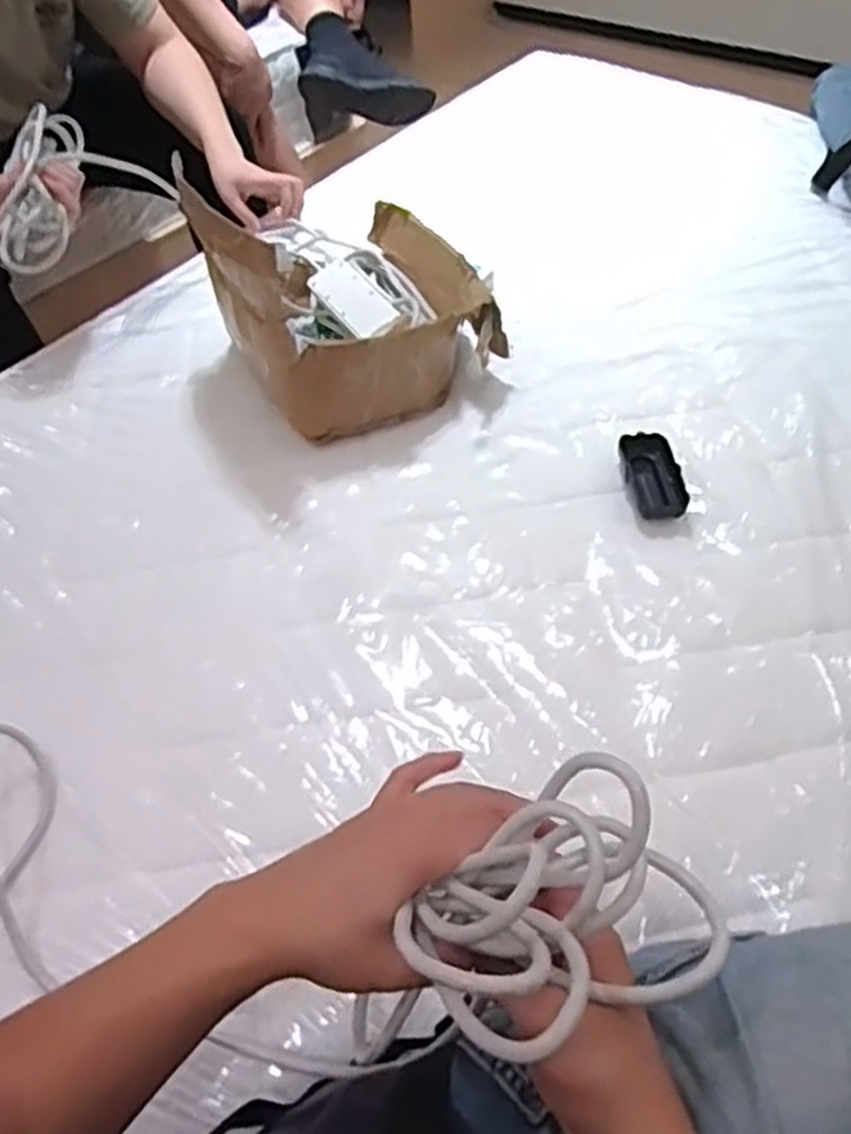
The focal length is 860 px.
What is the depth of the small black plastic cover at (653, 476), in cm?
87.5
